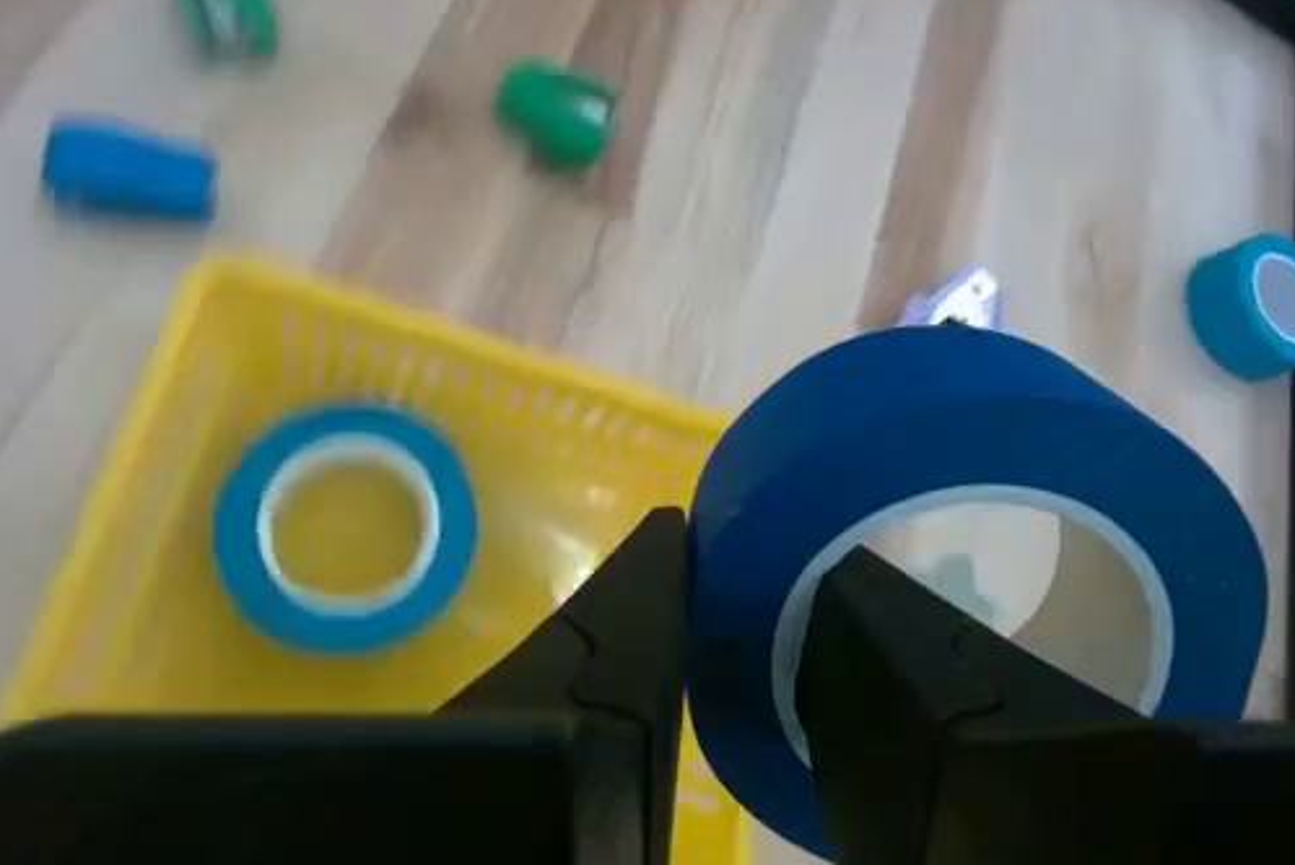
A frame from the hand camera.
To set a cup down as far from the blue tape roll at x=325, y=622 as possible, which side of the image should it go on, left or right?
Right
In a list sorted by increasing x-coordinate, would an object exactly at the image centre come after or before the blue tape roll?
After
